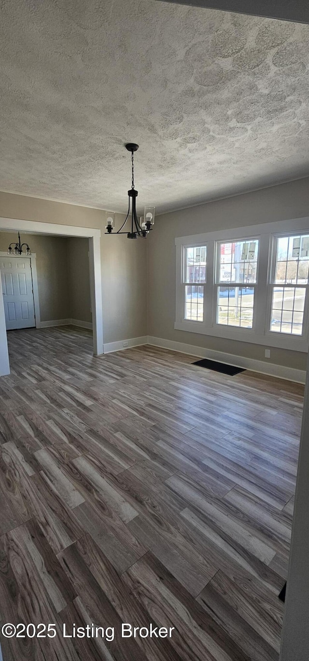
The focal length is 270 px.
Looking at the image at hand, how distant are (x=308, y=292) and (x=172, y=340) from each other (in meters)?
2.76

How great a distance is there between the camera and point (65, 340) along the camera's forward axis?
659 cm

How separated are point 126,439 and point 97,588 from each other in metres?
1.26

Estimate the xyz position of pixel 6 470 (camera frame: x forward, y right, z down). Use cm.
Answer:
(216, -117, 111)

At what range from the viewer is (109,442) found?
2518 millimetres

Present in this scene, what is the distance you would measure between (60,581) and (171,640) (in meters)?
0.58

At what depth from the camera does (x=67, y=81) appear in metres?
1.76

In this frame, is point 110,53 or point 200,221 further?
point 200,221

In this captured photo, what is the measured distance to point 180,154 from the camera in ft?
9.27

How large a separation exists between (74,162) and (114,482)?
3.18 metres

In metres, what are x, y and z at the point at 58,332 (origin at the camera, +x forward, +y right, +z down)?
(7.59, -2.67, 0.06)

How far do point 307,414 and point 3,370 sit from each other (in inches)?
177

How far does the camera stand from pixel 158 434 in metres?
2.63

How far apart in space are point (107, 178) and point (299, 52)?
243 cm

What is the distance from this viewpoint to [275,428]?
108 inches

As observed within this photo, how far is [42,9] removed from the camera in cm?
131

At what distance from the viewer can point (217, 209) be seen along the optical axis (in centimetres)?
454

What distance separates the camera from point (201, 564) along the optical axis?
1441mm

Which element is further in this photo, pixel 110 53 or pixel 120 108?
pixel 120 108

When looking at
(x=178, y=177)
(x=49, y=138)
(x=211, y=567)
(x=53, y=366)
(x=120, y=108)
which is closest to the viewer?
(x=211, y=567)

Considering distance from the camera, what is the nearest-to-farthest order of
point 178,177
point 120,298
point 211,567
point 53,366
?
point 211,567
point 178,177
point 53,366
point 120,298

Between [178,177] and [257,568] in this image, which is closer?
[257,568]

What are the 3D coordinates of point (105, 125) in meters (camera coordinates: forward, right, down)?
(2.26, -0.40, -1.69)
